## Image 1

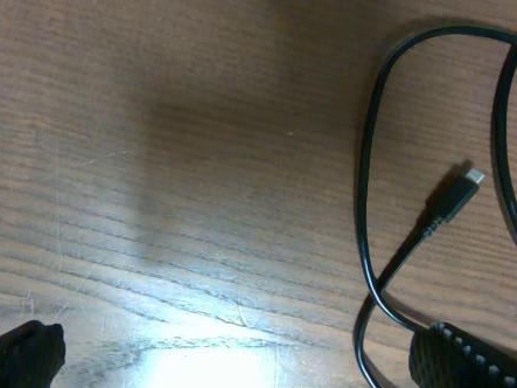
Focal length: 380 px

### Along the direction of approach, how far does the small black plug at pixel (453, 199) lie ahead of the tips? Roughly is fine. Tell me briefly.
Roughly 3 inches.

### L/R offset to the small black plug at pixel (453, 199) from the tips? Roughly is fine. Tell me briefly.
I'd say 4 inches to the right.

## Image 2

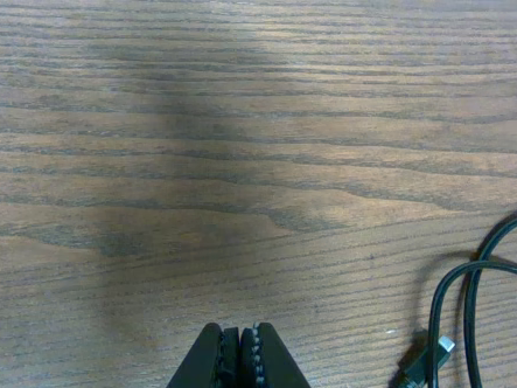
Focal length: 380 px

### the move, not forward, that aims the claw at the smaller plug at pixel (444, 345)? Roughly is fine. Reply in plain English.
Needs 4 inches to the right and 2 inches down to point at the smaller plug at pixel (444, 345).

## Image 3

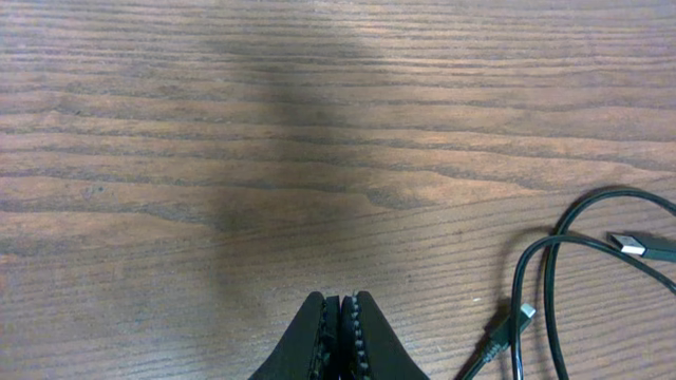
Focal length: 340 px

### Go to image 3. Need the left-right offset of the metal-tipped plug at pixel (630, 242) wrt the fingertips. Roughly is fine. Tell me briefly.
Estimate: 7 inches to the right.

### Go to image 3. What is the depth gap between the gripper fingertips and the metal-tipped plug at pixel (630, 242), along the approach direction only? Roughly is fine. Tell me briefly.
Around 4 inches to go.

